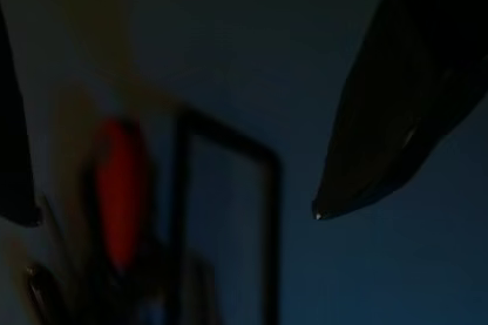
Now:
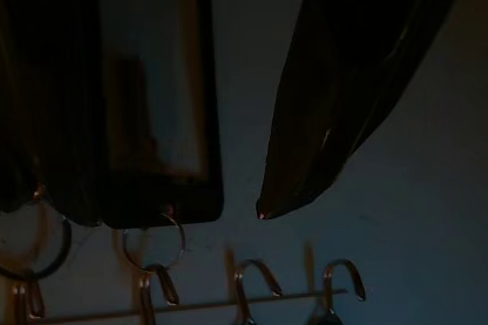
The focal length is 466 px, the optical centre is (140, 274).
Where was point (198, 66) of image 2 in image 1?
[263, 260]
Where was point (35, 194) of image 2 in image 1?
out of view
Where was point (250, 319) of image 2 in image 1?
out of view
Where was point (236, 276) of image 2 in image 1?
out of view
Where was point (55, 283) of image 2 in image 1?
out of view
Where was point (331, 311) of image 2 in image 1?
out of view
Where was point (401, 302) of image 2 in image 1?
out of view
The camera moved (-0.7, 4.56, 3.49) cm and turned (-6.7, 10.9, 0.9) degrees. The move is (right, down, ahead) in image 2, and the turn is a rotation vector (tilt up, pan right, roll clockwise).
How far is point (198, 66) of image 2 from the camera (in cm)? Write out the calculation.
In image 1: (263, 260)
Lens distortion: small
With the camera's turn undone = (263, 260) rotated by (6.7, -10.9, -0.9) degrees = (172, 205)
Shift in y = 205 - 66 = 139 px
Pixels from centre = 205 - 274 = -69 px
Depth = (focal length * move down - pixels from centre * move ahead) / shift = (466 * 4.56 - (-69) * 3.49) / 139 = (2124.96 - (-240.81)) / 139 = 2365.77 / 139 = 17.0 cm
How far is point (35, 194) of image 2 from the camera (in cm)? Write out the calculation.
In image 1: out of view, so can't triangulate
Depth by eye ≈ 13.2 cm
